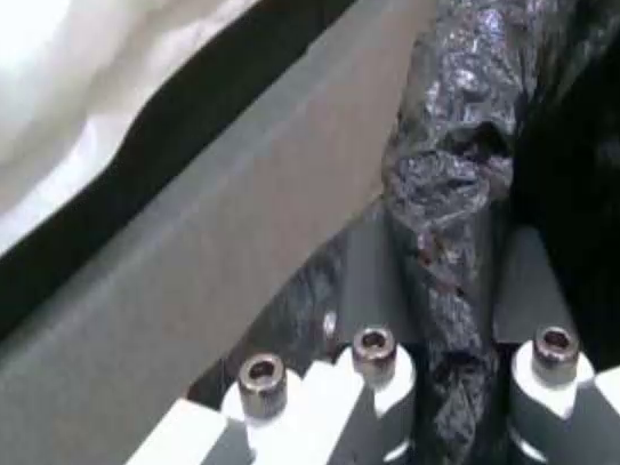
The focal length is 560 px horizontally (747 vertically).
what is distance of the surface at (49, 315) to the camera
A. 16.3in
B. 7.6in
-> A.
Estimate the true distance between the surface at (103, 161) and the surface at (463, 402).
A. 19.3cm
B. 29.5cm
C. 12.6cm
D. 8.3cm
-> B.
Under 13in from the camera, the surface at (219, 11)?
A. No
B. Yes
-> A.
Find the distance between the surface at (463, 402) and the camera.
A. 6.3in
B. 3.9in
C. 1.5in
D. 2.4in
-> B.
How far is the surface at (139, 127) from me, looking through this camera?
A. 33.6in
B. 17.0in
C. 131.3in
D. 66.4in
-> B.
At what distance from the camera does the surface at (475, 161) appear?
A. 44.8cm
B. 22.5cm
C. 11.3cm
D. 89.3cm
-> C.
